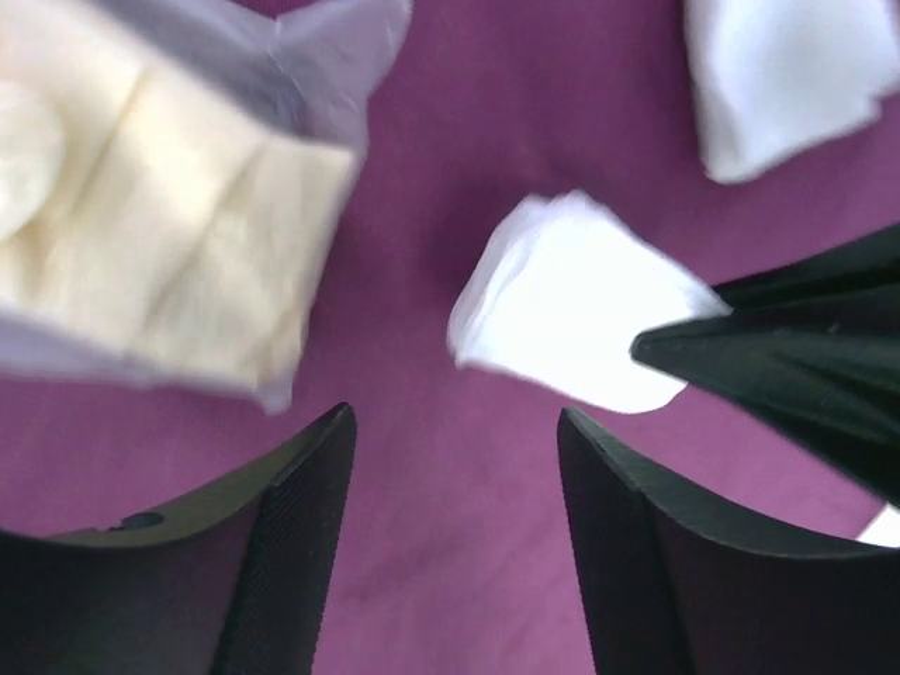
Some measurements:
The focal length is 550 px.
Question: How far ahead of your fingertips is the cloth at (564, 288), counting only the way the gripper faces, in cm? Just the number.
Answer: 2.2

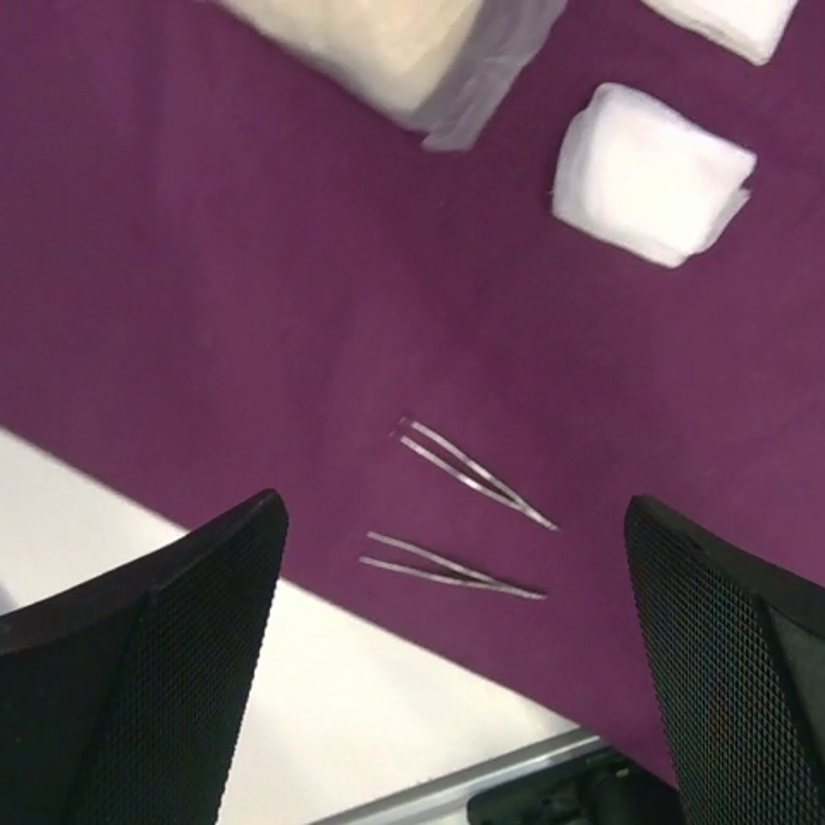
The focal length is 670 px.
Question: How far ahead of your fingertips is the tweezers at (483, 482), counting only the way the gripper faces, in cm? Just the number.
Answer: 11.4

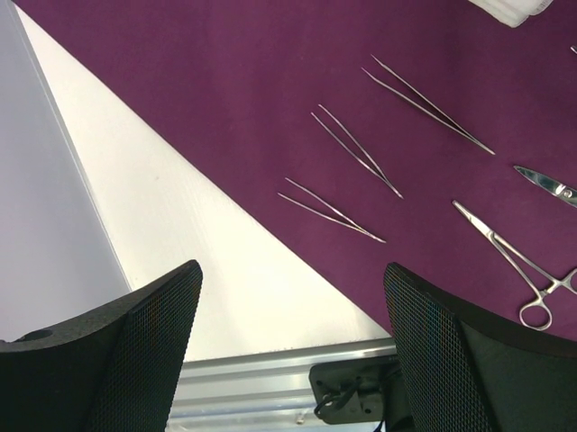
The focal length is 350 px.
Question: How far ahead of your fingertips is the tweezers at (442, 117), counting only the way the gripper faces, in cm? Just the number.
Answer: 15.2

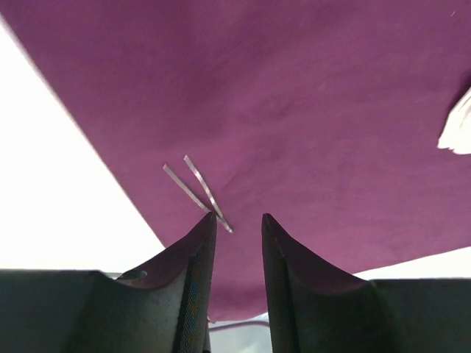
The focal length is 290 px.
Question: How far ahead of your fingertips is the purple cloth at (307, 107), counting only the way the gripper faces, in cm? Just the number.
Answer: 6.2

